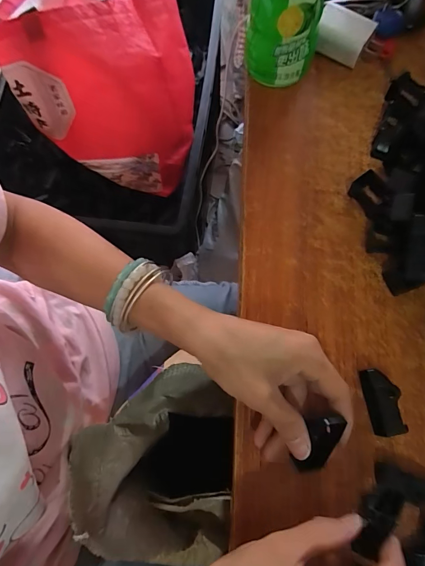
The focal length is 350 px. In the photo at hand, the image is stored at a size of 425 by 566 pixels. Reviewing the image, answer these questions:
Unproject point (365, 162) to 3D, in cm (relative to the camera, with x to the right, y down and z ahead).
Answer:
(14.2, -10.7, 33.9)

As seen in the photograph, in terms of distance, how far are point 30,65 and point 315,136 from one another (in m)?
0.404

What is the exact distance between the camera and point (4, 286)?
377 millimetres

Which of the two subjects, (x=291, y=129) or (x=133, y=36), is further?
(x=133, y=36)

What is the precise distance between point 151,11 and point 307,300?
0.537 meters

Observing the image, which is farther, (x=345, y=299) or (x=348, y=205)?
(x=348, y=205)

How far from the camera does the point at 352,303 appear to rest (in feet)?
0.959

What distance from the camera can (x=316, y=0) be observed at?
11.70 inches

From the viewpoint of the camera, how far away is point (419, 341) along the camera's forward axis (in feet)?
0.916

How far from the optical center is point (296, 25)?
311 millimetres

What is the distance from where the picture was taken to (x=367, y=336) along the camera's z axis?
0.927ft

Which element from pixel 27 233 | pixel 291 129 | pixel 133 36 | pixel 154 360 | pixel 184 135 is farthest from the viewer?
pixel 184 135

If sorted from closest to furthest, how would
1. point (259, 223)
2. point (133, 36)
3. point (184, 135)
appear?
point (259, 223), point (133, 36), point (184, 135)

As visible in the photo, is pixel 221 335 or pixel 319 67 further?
pixel 319 67

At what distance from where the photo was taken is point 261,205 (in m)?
0.325

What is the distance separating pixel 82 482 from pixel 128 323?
191mm

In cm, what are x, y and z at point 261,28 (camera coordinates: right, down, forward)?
(4.1, -20.6, 32.0)

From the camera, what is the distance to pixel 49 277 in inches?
11.35

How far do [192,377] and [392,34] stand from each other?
1.351ft

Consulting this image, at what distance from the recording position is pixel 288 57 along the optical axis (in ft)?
1.093

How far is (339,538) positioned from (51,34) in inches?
25.21

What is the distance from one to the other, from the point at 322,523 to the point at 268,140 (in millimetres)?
319

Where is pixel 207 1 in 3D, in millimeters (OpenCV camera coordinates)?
(-10, -601, 854)
